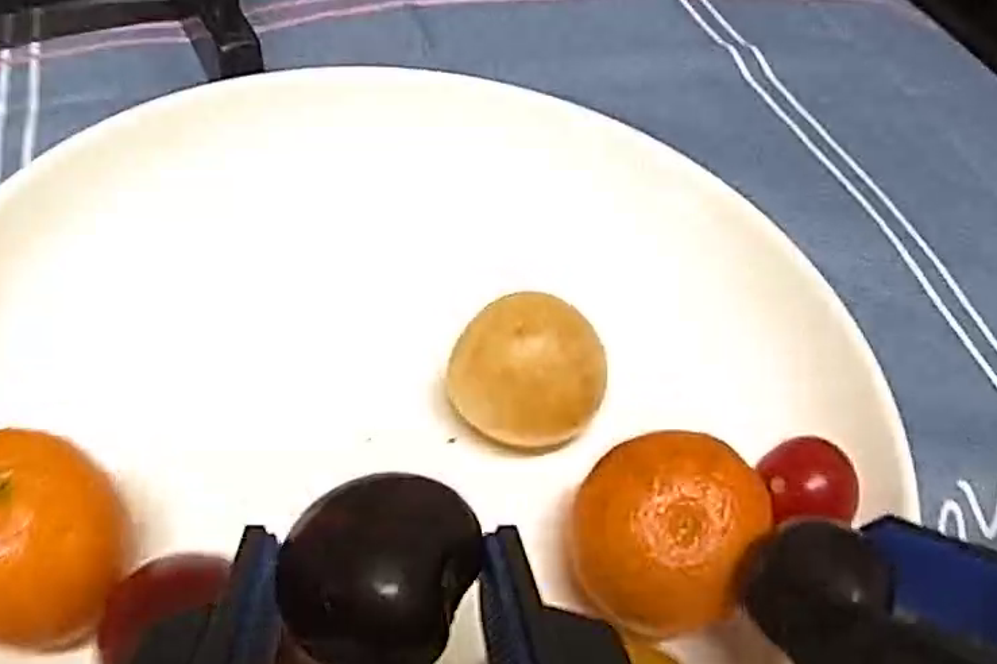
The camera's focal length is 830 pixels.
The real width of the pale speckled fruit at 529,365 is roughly 3.5 centimetres.
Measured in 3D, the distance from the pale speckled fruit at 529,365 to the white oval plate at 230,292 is 8.9 centimetres.
